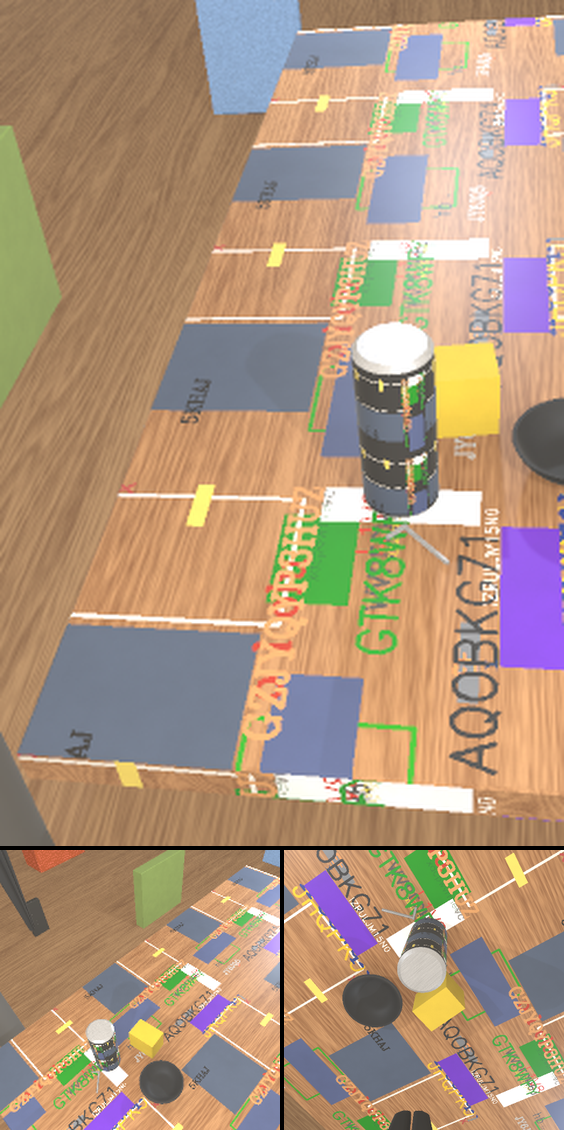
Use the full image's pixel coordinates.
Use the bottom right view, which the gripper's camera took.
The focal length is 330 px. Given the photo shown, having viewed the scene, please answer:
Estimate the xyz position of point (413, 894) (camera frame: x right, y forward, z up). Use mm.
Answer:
(-14, 448, 129)

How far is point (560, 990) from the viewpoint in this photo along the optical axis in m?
0.49

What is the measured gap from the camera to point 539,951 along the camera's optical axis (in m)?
0.47

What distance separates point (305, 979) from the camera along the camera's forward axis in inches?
20.37

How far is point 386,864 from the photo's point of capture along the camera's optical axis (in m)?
0.43

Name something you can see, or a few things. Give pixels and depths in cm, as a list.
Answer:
- block [439,1004]: 45.9 cm
- bowl [372,1000]: 52.1 cm
- can [424,956]: 34.4 cm
- hex key [402,914]: 45.8 cm

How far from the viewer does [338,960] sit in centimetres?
49.9

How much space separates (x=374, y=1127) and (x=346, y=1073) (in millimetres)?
139

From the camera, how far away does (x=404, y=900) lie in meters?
0.45

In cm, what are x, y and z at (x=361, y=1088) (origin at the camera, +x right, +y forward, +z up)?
(-11.4, 60.9, -18.1)

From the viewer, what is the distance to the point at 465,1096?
0.60m

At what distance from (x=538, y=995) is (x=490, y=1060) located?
142mm

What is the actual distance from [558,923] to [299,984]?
0.40m

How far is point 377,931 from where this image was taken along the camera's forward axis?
0.47 m
